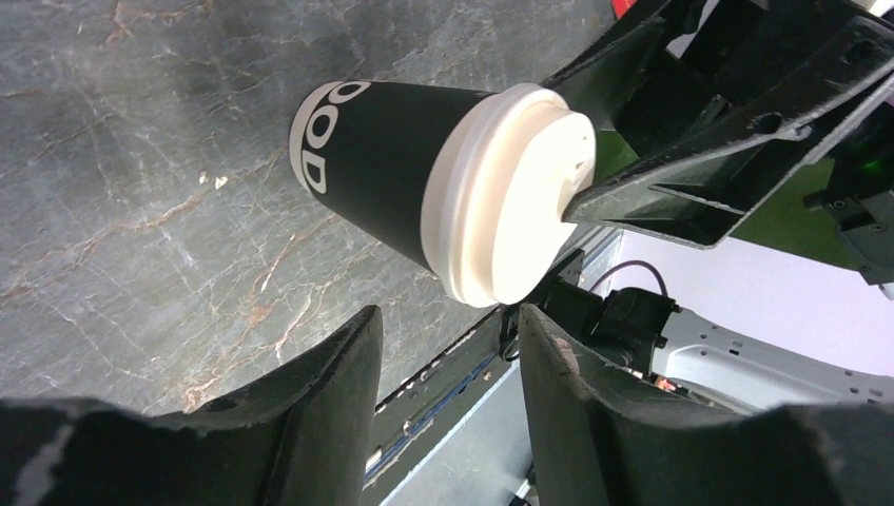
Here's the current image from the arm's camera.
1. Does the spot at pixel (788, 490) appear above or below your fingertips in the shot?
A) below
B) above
A
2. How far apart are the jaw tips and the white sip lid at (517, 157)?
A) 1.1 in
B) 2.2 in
B
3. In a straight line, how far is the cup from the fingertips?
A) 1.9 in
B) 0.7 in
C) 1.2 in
A
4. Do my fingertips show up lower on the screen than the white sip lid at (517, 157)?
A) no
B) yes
B
